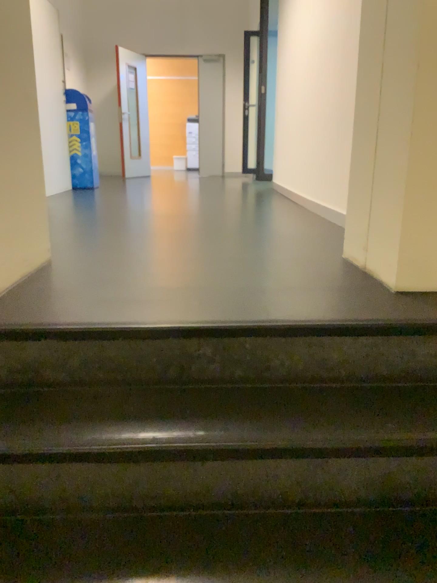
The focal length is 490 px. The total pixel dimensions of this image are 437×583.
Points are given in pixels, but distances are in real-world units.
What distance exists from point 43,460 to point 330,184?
257 centimetres

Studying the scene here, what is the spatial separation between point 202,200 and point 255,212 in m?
0.74

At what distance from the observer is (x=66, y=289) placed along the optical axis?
5.15 ft

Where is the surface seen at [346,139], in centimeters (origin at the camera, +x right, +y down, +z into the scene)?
(73, -83, 279)

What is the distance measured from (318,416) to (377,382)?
0.24 meters

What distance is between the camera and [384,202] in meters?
1.63

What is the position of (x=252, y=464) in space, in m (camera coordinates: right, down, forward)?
(0.08, 0.39, 1.05)

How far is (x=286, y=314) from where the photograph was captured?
1.32m

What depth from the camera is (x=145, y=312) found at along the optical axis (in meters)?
1.35

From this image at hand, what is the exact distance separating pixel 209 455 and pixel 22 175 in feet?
3.73

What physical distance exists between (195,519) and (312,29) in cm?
371

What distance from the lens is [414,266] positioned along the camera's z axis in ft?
4.87

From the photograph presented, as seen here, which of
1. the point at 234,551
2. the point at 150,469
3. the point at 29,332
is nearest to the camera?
the point at 234,551

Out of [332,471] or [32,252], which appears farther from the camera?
[32,252]

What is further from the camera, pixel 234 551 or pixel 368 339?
pixel 368 339

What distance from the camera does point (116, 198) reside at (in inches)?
165

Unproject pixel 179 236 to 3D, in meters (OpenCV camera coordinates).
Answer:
(-0.19, -0.25, 2.52)

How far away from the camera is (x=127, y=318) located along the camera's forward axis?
129 centimetres

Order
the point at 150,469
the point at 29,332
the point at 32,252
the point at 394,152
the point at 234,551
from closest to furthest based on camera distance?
the point at 234,551
the point at 150,469
the point at 29,332
the point at 394,152
the point at 32,252

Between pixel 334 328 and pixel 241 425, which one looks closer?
pixel 241 425

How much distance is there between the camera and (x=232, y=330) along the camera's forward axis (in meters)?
1.25

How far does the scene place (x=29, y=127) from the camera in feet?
5.33

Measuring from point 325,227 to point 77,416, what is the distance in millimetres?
2090
